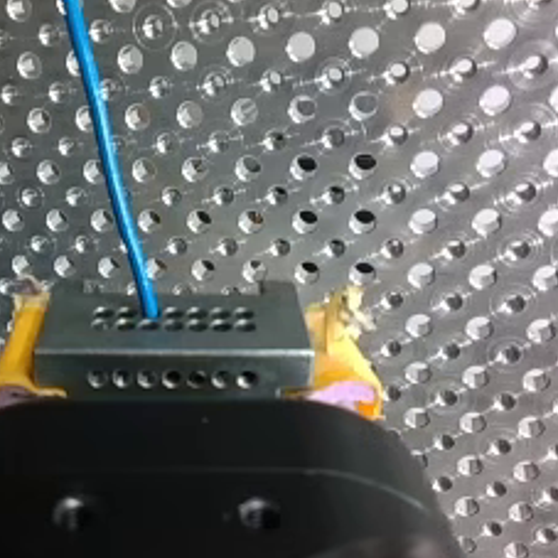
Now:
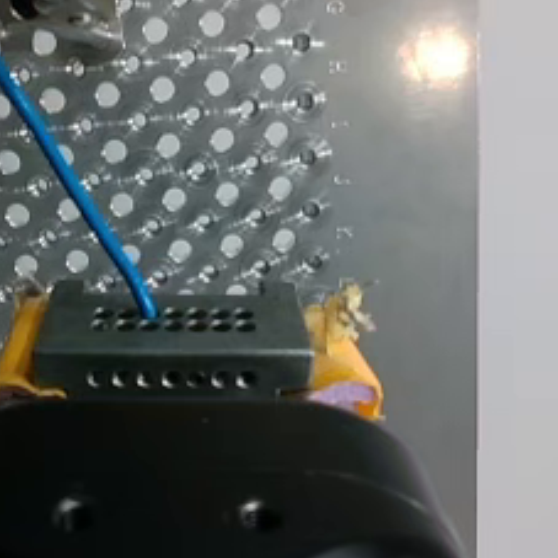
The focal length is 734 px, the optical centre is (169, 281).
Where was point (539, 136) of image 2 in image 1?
out of view
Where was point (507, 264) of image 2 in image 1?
out of view
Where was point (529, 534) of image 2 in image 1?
out of view
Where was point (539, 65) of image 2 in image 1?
out of view
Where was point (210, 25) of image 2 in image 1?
out of view
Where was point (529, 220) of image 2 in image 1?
out of view
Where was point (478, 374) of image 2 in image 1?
out of view
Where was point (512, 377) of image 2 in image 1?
out of view
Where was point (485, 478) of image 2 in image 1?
out of view
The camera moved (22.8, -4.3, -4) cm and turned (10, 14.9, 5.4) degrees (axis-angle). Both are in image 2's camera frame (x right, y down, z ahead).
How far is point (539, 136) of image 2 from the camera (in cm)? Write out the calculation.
Same point in image 1: out of view, so can't triangulate
Depth ~ 28.0 cm
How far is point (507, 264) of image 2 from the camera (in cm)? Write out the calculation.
Same point in image 1: out of view, so can't triangulate
Depth ~ 29.3 cm
